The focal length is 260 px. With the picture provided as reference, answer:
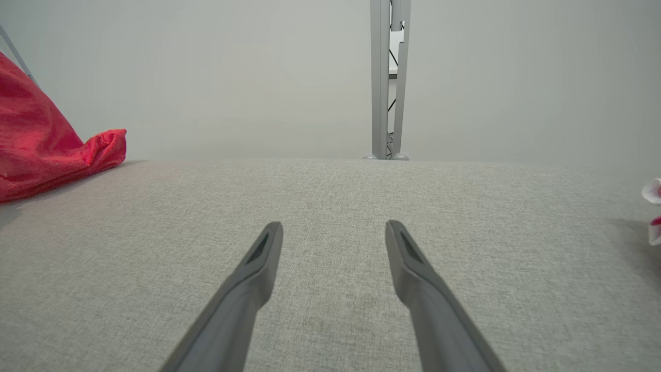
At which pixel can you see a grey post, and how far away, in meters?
(383, 76), 0.518 meters

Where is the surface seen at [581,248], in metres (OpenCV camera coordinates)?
(0.171, 0.043, 0.164)

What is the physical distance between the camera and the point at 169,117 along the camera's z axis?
0.679 metres

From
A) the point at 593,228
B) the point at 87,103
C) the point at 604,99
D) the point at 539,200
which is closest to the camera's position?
the point at 593,228

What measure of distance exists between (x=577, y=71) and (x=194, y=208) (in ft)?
2.109

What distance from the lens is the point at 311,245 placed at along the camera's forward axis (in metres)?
0.183

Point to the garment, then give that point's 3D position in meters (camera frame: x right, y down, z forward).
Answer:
(42,145), at (-0.384, -0.054, 0.324)

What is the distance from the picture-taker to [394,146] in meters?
0.593

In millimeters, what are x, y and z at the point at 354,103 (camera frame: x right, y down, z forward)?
(57, -178, 554)

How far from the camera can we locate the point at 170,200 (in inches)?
10.45

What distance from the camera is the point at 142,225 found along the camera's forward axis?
229 millimetres

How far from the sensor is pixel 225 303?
66 millimetres

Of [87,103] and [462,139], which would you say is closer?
[462,139]

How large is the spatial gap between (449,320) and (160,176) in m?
0.368

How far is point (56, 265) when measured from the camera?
0.193 meters

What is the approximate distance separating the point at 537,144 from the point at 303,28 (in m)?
0.532

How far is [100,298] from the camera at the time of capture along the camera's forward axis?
161 mm

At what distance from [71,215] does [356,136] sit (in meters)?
0.497

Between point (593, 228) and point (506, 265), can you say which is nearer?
point (506, 265)
